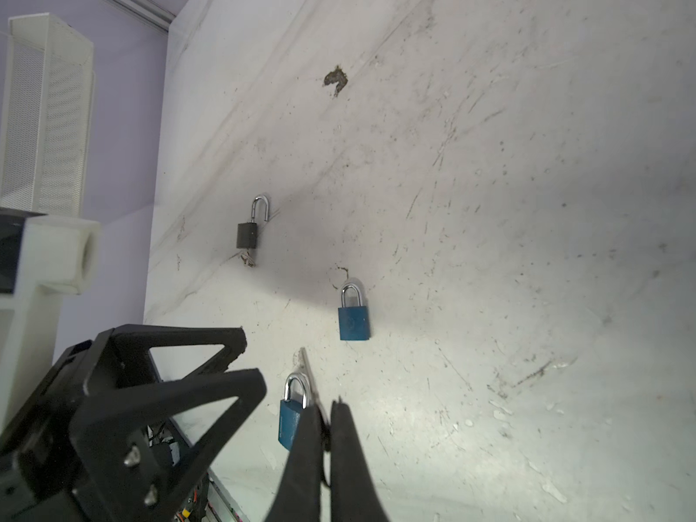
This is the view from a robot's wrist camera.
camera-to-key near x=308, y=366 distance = 272 millimeters
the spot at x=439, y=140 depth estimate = 203 millimeters
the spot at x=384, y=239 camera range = 227 millimeters
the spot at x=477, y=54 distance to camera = 190 millimeters
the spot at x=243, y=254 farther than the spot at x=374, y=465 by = 129 millimeters
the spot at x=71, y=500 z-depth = 106 millimeters
